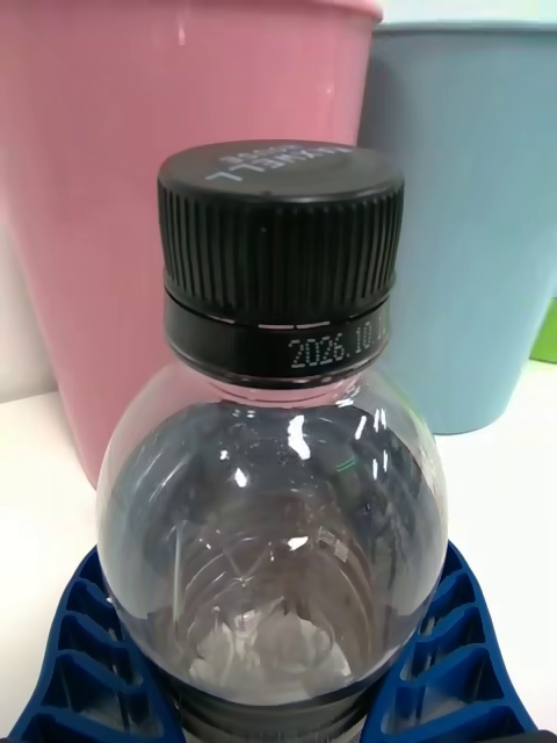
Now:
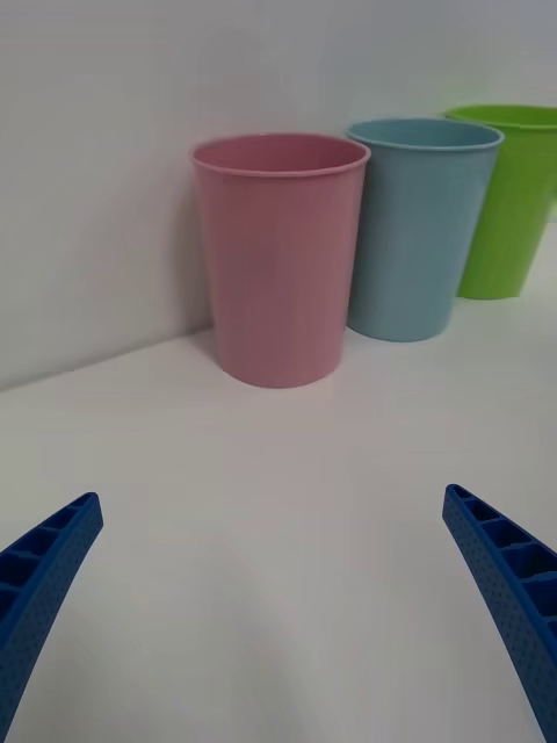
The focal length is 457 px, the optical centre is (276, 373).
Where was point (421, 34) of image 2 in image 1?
out of view
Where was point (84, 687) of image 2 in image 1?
out of view
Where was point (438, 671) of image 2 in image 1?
out of view
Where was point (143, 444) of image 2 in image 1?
out of view
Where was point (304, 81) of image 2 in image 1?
out of view
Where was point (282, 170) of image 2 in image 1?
hidden
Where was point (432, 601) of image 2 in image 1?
out of view
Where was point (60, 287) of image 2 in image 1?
out of view
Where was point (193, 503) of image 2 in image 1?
out of view
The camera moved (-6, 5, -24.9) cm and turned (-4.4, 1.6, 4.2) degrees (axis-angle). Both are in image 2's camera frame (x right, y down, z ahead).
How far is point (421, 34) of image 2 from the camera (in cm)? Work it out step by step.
In image 1: out of view, so can't triangulate
Depth: about 52.5 cm
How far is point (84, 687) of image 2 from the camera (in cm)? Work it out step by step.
In image 1: out of view, so can't triangulate
Depth: about 26.0 cm
